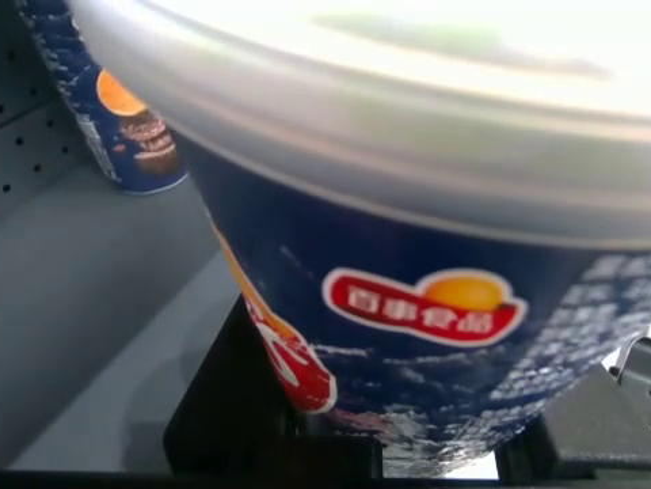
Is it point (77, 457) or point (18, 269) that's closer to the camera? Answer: Of the two, point (77, 457) and point (18, 269), the one nearest the camera is point (77, 457).
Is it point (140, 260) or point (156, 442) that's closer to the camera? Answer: Of the two, point (140, 260) and point (156, 442), the one nearest the camera is point (156, 442).
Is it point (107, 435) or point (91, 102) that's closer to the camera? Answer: Of the two, point (107, 435) and point (91, 102), the one nearest the camera is point (107, 435).
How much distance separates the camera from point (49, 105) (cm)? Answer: Measured from the camera, point (49, 105) is 32.2 cm away.
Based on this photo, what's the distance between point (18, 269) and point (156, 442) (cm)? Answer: Measured in 3D, the distance from point (18, 269) to point (156, 442) is 14.2 cm.
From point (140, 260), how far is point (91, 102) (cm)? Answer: The direct distance between point (140, 260) and point (91, 102) works out to 10.2 cm.
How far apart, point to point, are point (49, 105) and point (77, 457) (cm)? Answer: The vector from point (49, 105) to point (77, 457) has a length of 24.2 cm.
